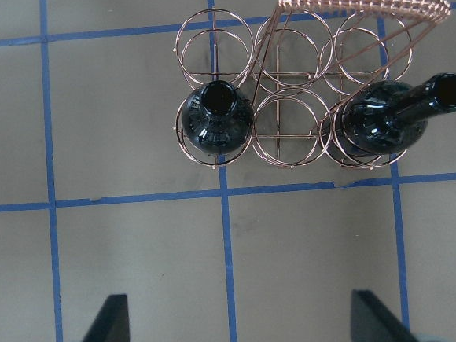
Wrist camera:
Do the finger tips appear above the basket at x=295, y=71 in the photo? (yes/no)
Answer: No.
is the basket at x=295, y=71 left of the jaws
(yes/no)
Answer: No
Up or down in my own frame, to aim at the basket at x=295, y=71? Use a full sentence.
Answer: In this camera frame, the fingers aim at the basket at x=295, y=71 once they move up.
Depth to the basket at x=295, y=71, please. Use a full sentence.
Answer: The basket at x=295, y=71 lies at roughly 504 mm from the camera.
